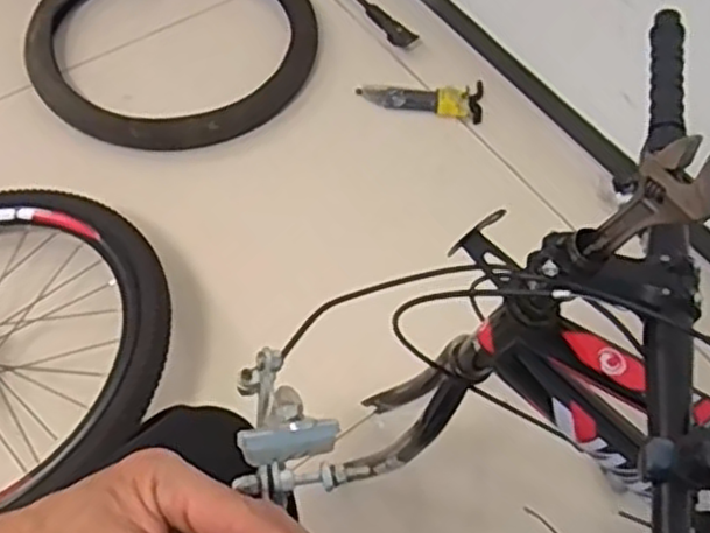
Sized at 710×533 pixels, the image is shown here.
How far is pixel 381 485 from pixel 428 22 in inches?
30.30

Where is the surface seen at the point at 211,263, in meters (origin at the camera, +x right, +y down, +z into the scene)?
(-0.213, -0.005, 1.194)

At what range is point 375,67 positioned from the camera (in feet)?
4.369

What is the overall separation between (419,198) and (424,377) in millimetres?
410

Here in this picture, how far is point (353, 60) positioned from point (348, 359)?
55.2 centimetres

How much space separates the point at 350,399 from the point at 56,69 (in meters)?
0.754

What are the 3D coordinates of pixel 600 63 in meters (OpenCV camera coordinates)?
(0.345, -0.285, 1.111)

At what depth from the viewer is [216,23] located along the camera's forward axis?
4.541ft

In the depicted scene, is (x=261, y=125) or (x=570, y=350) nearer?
(x=570, y=350)

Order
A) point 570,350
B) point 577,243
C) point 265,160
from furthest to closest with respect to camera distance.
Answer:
point 265,160
point 570,350
point 577,243

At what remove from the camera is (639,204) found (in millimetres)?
472

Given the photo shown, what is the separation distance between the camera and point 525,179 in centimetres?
123.4

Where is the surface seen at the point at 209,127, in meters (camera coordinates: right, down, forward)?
(-0.227, -0.216, 1.248)

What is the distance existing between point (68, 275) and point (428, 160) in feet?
1.832

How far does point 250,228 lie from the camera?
1218 mm

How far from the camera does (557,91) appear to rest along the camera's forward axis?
48.03 inches

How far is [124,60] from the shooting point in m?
1.355

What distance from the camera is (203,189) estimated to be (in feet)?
4.052

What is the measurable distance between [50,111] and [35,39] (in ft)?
0.474

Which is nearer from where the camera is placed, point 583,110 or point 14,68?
point 583,110

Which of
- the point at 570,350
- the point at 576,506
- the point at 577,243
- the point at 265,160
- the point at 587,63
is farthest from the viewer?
the point at 265,160

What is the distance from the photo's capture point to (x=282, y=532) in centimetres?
33.0
